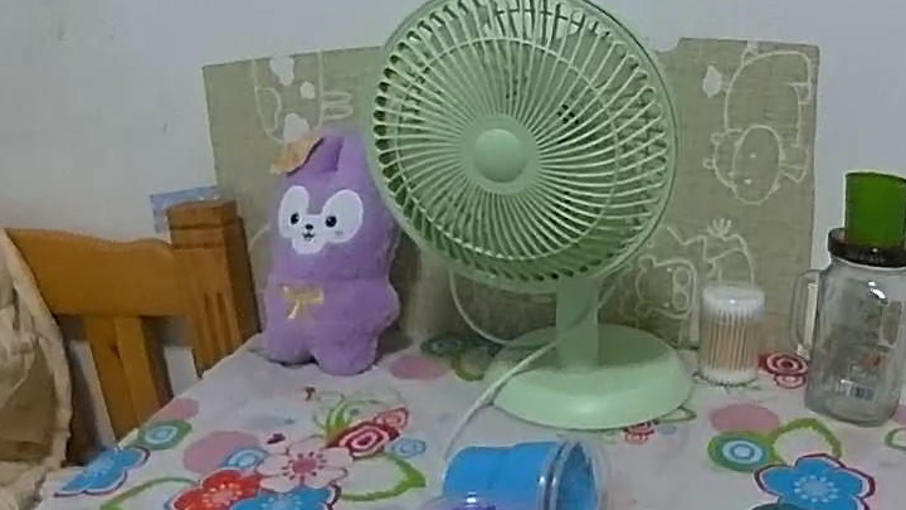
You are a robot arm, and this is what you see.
the purple plush toy is the destination; in depth from the camera, the blue cup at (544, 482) goes farther
The green desk fan is placed, relative to the purple plush toy, to the right in this shot.
If the robot picked up the blue cup, it would carry it to the purple plush toy by moving it to the left in the frame.
